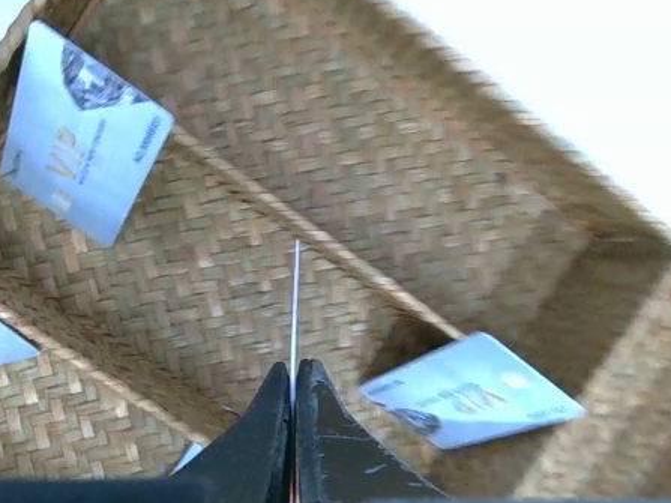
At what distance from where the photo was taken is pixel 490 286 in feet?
1.036

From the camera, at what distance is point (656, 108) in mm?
335

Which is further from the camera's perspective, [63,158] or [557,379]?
[557,379]

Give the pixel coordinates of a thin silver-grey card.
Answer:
[294,307]

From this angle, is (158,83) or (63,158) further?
(158,83)

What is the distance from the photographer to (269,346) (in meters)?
0.294

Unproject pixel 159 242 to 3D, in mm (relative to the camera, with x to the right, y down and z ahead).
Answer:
(-77, -4, 281)

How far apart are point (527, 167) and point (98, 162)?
18.7 centimetres

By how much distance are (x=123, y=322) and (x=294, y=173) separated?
10.0 centimetres

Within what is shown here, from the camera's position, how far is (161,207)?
28.1 cm

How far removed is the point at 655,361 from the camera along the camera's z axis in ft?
1.107

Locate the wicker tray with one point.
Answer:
(493, 126)

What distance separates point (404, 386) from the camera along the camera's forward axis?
284 mm

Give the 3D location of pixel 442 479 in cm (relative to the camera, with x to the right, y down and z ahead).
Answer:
(5.1, 11.0, 30.8)

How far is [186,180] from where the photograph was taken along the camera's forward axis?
0.927ft

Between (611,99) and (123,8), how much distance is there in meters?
0.232

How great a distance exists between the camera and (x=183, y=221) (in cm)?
28.3

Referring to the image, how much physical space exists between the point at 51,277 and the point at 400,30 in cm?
17.5

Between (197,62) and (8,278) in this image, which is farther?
(197,62)
